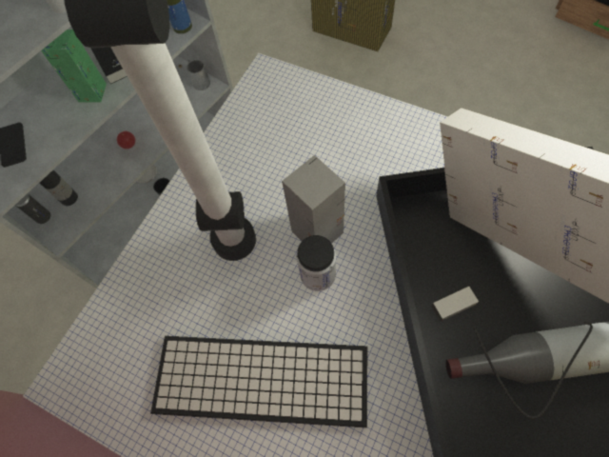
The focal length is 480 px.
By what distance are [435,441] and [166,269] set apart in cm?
55.7

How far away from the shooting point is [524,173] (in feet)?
2.299

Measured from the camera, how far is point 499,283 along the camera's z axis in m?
0.871

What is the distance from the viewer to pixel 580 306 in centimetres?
84.6

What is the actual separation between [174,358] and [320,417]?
10.59 inches

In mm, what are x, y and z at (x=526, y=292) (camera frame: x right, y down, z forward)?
(396, 115, 861)

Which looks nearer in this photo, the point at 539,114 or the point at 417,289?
the point at 417,289

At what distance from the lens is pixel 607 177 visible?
1.968 feet

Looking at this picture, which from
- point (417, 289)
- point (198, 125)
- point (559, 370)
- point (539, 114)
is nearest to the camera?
point (198, 125)

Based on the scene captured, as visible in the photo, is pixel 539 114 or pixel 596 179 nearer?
pixel 596 179

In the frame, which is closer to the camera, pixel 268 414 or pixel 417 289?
pixel 268 414

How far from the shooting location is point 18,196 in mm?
1310

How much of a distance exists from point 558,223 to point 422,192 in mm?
294

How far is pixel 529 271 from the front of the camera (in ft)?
2.878

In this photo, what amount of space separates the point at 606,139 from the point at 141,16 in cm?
211.0

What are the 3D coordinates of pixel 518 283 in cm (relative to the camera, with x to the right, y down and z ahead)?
(38.4, 9.8, 86.9)

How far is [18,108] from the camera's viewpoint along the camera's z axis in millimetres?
1442

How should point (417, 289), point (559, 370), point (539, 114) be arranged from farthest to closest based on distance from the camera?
point (539, 114) → point (417, 289) → point (559, 370)

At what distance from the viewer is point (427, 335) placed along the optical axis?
0.840 metres

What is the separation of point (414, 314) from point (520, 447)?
262 mm

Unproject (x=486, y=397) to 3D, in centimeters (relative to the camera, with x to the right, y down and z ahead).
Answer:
(29.9, 27.7, 79.2)

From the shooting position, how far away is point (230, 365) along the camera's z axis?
0.827 metres

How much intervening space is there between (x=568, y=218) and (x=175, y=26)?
50.79 inches
